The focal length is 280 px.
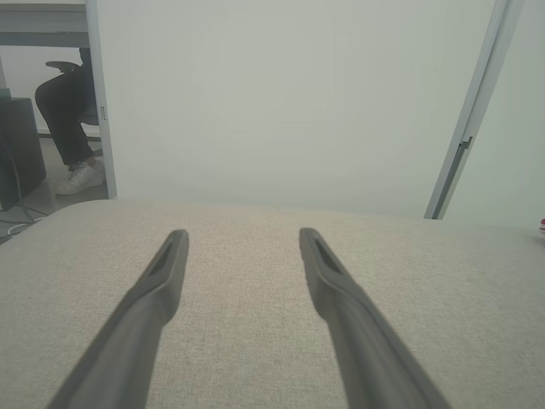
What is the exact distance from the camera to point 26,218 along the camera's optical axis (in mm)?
1167

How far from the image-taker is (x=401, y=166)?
33.16 inches

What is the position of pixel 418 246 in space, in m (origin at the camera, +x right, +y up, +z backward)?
(0.220, -0.065, -0.437)

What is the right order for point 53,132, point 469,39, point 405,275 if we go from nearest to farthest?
point 405,275 → point 469,39 → point 53,132

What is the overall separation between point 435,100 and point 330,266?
0.858m

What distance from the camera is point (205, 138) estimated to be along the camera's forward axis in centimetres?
77.9

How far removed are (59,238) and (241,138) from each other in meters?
0.524

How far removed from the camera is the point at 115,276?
0.299 metres

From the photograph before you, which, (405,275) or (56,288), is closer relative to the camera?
(56,288)

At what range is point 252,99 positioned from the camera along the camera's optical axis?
29.50 inches

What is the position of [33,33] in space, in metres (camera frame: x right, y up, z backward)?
(-0.701, 0.507, -0.752)

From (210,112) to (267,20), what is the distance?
0.258 metres

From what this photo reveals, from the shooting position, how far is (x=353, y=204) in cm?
87.9

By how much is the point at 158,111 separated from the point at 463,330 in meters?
0.780

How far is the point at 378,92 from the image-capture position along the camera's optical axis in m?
0.765

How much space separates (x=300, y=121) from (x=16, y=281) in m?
0.691

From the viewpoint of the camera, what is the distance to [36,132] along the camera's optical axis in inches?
57.36

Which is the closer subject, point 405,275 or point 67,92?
point 405,275

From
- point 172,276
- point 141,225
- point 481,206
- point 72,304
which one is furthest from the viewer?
point 481,206

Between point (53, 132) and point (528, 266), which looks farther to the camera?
point (53, 132)

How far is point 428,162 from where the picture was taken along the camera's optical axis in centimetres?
84.4

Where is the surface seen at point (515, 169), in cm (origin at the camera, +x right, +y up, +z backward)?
(71.8, 10.3, -86.7)

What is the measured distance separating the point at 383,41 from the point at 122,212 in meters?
0.722
